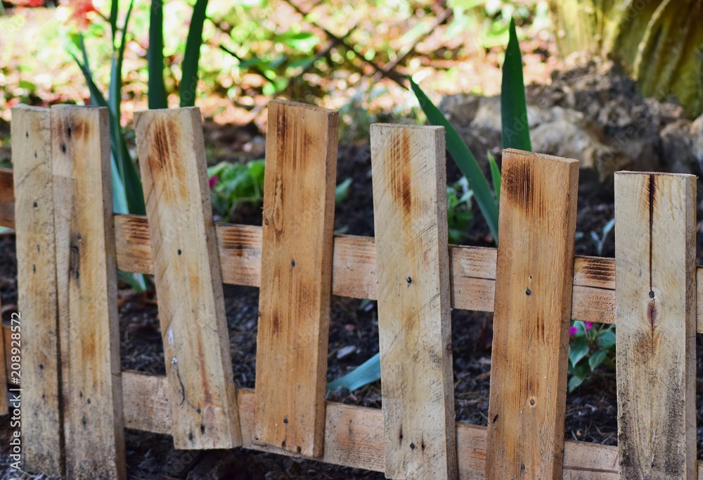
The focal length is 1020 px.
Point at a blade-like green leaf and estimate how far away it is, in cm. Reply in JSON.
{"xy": [462, 160], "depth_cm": 124.1}
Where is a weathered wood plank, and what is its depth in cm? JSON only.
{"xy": [363, 269], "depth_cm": 114.0}
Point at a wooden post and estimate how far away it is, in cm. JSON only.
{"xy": [38, 288], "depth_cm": 126.8}
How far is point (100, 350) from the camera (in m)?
1.247
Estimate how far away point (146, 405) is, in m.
1.264
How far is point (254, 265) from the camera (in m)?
1.183
